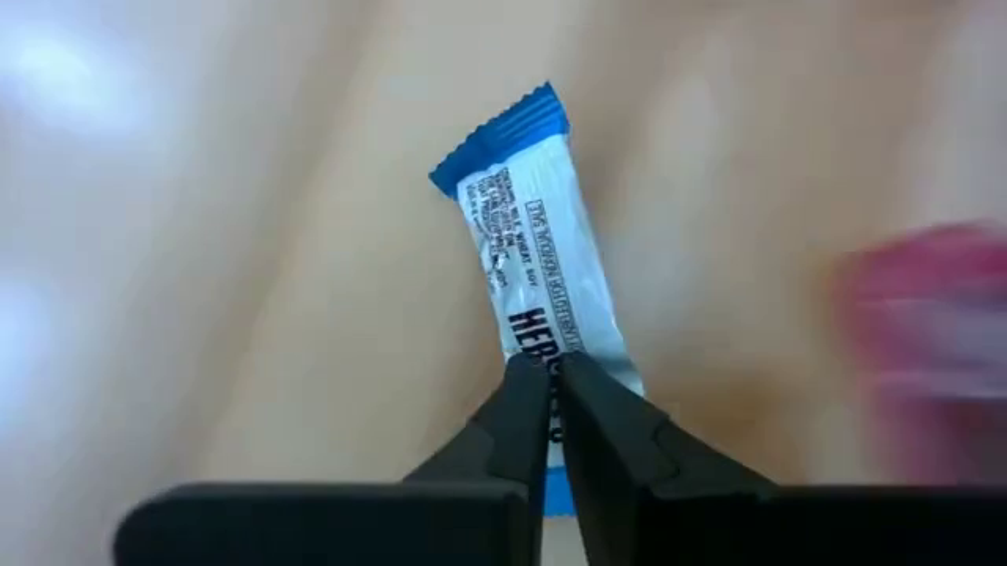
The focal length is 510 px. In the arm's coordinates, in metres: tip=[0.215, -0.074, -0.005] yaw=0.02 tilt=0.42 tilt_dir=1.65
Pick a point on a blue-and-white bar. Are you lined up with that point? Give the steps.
Blue-and-white bar: at (540, 236)
Spot straight below the gripper: (553, 373)
Offset right in the image ≈ -0.002 m
Offset up in the image ≈ 0.029 m
Image right, in the arm's axes = (cos(yaw), sin(yaw)) = (cos(0.02), sin(0.02)) = (1.000, 0.020)
Image up, in the arm's axes = (-sin(yaw), cos(yaw)) = (-0.020, 1.000)
Move = offset right * image right + offset up * image up = -0.002 * (1.000, 0.020) + 0.029 * (-0.020, 1.000) = (-0.003, 0.029) m
Target = tip + move = (0.215, -0.074) + (-0.003, 0.029) = (0.212, -0.045) m
Distance to move = sqrt((-0.003)^2 + 0.029^2) = 0.029 m
Lined up (within 0.02 m)? 0.029 >= 0.02, so no
